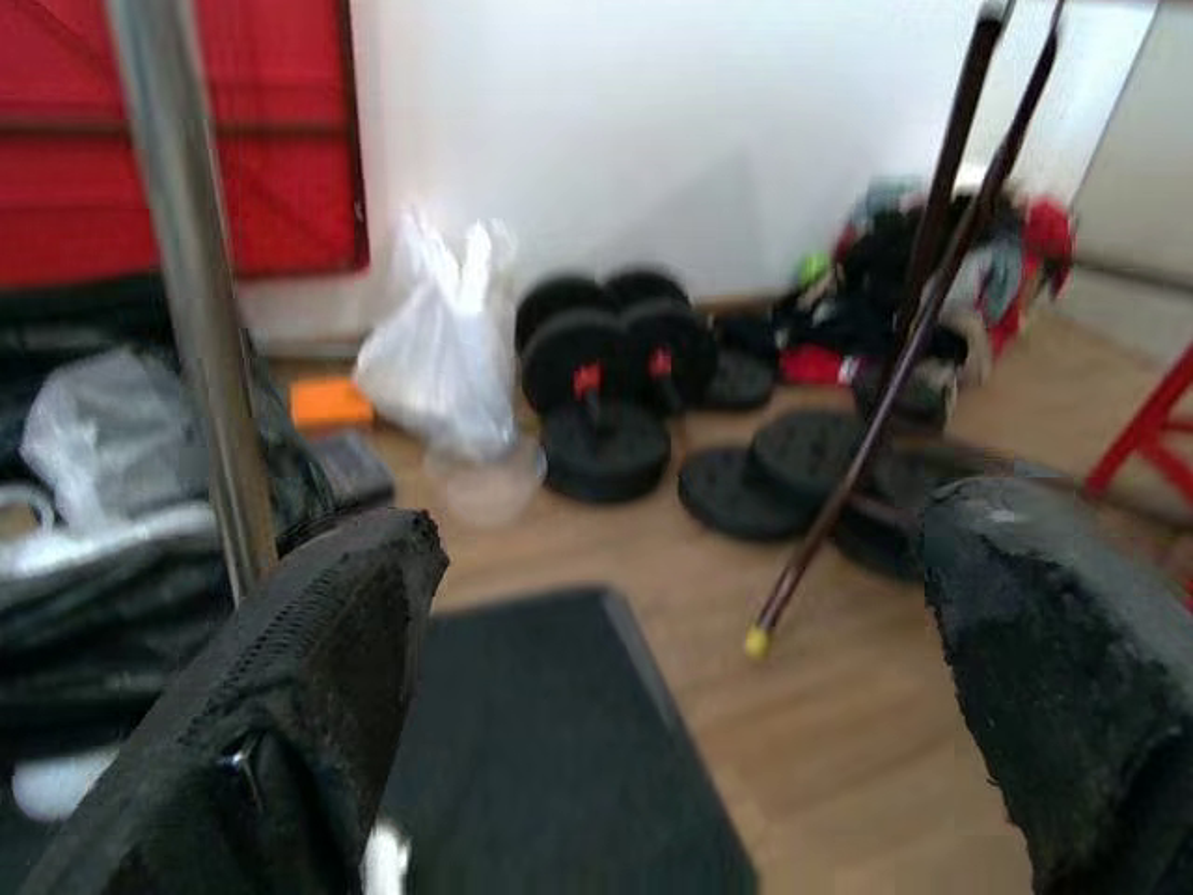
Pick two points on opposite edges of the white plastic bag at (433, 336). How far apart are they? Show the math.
Actual size ≈ 35.2 cm
Edges: (430, 225), (437, 447)
Apparent size = √((437 − 430)² + (447 − 225)²) = 222 px
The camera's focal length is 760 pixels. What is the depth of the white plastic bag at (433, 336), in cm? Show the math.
Distance from the camera = focal length × actual size ÷ apparent size = 760 × 35.2 ÷ 222 = 120.5 cm
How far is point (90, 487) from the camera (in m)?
0.712
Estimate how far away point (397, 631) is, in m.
0.084
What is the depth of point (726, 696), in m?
0.847
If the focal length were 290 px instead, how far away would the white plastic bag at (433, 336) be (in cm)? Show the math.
Distance from the camera = focal length × actual size ÷ apparent size = 290 × 35.2 ÷ 222 = 46.0 cm
